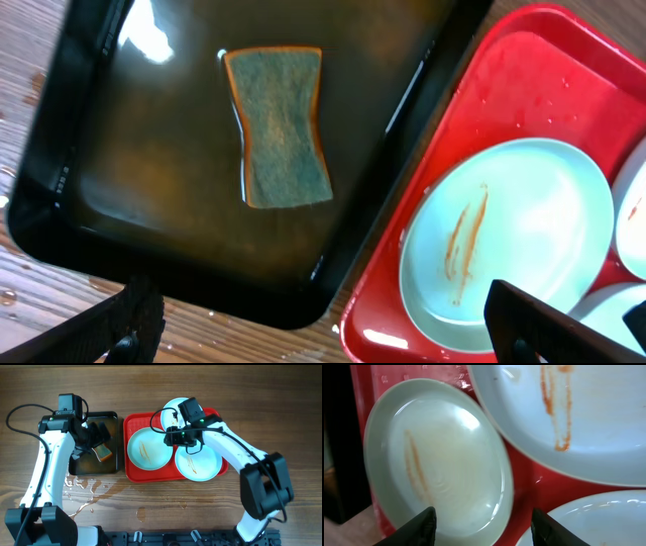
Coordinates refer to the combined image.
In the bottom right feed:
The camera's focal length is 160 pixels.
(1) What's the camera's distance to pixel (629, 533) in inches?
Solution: 4.6 inches
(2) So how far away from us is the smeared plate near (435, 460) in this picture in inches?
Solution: 7.2 inches
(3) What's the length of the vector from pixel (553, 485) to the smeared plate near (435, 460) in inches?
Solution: 4.9 inches
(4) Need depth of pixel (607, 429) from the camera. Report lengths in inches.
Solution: 4.3 inches
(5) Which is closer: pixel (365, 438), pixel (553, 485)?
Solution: Pixel (553, 485)
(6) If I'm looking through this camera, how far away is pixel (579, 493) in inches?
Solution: 5.0 inches
